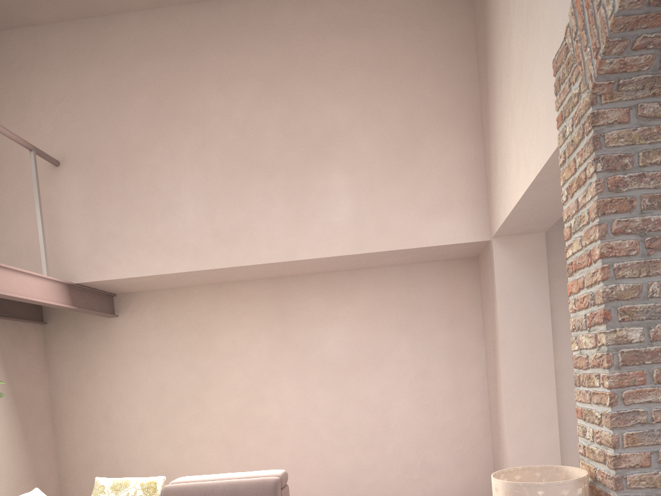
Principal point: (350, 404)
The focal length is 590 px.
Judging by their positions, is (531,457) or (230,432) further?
(230,432)

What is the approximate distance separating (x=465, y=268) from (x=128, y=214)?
282 centimetres

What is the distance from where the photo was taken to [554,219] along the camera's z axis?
155 inches

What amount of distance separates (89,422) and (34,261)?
4.97ft

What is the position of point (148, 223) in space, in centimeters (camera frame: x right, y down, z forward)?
(-160, -143, 462)

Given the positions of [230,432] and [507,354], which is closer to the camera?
[507,354]

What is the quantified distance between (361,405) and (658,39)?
3662 millimetres

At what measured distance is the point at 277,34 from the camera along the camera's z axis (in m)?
4.46

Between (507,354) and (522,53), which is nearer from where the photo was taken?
(522,53)

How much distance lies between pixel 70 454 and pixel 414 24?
15.3 ft

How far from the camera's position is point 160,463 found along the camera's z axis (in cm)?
543

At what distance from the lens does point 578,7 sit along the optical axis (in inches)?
84.5

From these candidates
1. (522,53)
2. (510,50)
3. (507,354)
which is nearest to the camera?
(522,53)

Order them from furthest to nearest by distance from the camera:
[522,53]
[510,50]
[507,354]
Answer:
[507,354], [510,50], [522,53]

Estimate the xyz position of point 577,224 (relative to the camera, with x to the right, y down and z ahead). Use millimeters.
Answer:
(914, -724, 2354)

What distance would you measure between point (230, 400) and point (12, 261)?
81.8 inches

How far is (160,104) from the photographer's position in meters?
4.56

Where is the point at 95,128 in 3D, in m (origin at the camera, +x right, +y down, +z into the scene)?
(-2.01, -2.18, 4.61)

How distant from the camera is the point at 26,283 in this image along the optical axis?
4103 millimetres

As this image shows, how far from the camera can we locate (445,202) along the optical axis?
174 inches

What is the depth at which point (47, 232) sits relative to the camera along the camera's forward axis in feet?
15.4

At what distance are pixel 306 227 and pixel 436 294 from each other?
1.32 metres

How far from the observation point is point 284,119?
4490mm
